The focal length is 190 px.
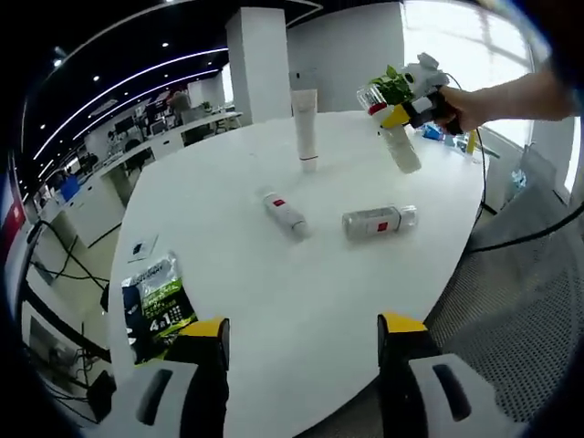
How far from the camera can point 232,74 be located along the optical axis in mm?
2023

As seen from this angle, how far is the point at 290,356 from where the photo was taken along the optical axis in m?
0.15

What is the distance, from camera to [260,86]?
6.713ft

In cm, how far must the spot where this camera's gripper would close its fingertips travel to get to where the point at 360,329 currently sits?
8.7

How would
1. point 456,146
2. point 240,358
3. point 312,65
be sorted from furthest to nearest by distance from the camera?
point 312,65
point 456,146
point 240,358

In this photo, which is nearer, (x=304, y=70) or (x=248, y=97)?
(x=248, y=97)

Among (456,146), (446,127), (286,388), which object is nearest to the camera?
(286,388)

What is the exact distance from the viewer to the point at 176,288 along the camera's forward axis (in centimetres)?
20.6

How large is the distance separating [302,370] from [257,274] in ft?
0.41

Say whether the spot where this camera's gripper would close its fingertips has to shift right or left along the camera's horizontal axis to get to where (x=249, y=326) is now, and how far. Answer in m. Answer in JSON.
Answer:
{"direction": "left", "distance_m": 0.049}

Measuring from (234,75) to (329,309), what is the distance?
309.9 cm

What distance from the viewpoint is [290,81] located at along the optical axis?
275.8 cm

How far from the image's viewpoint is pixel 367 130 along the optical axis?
2.447ft

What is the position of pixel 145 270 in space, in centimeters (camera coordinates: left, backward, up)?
(24.7, -22.8, -6.4)

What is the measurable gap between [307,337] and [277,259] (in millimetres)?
106

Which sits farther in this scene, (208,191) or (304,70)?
(304,70)

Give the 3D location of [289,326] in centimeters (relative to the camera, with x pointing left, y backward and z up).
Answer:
(1.1, -17.4, -9.5)

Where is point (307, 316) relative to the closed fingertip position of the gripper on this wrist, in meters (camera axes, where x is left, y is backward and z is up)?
(-0.010, -0.057, -0.036)

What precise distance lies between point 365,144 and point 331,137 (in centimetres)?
13.8

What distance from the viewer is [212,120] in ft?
6.32

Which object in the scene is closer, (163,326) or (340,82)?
(163,326)

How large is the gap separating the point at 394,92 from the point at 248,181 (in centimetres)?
96.1

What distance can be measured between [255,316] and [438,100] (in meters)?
0.40

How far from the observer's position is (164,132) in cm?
213.3

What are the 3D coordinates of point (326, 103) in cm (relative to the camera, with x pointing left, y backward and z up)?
(-41.8, -263.9, 206.8)

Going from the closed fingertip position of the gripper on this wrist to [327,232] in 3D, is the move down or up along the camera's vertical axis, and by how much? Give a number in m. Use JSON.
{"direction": "up", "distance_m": 0.047}

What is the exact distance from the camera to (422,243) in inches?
9.45
